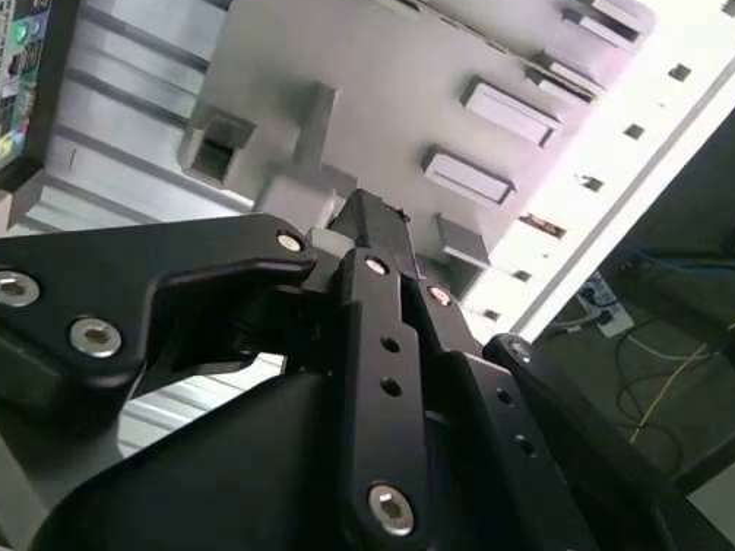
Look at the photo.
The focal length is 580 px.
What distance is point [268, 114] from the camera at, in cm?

It's roughly 34.8 centimetres from the lens.

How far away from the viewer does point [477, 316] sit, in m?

0.441 metres, roughly.

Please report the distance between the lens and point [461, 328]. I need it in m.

Roughly 0.123 metres from the viewpoint.

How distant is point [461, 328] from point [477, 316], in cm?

It comes to 32.5 centimetres.

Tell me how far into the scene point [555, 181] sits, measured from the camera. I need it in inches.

Roughly 15.0 inches from the viewpoint.

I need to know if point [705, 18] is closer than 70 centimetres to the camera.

Yes

